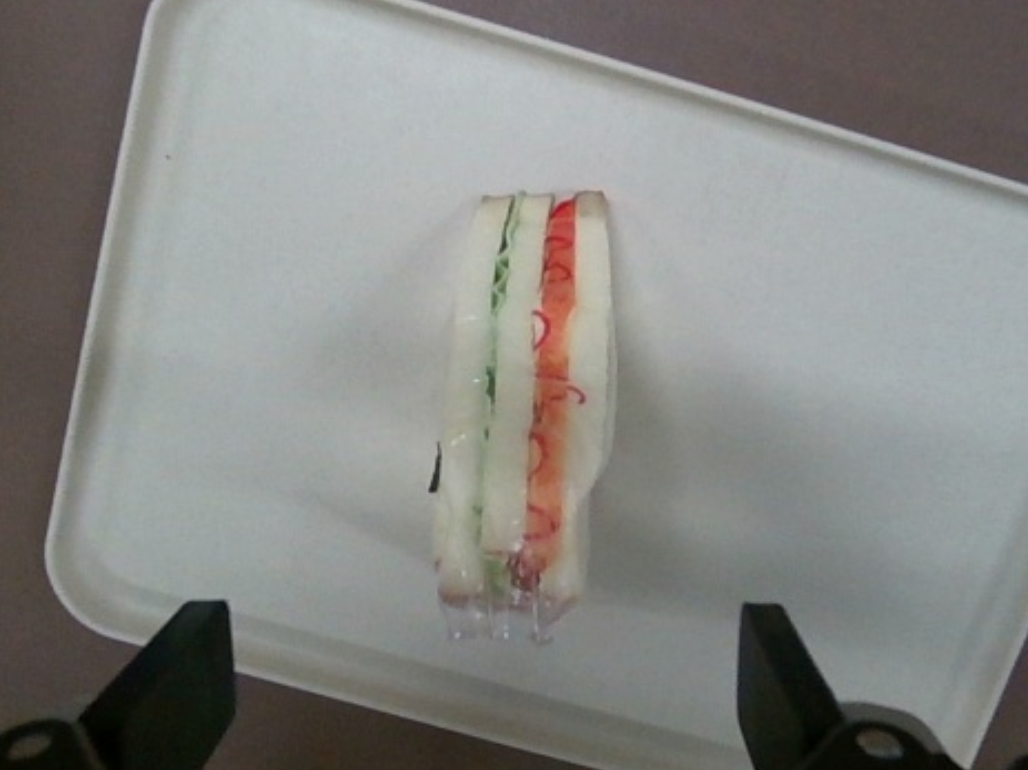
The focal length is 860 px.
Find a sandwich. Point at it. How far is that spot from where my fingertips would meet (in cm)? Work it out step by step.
Where the fingertips would meet: pixel (492, 615), depth ≈ 16.3 cm
Sandwich: pixel (531, 427), depth ≈ 25.5 cm
Ahead = object depth − fingertip depth = 25.5 − 16.3 = 9.2 cm
Right of the fingertips ≈ 0.5 cm
Down from the fingertips ≈ -2.7 cm
Distance = √(ahead² + right² + down²) = √(9.2² + 0.5² + (-2.7)²) = 9.6 cm
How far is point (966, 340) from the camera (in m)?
0.320
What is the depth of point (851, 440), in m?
0.328
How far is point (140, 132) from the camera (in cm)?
31.1
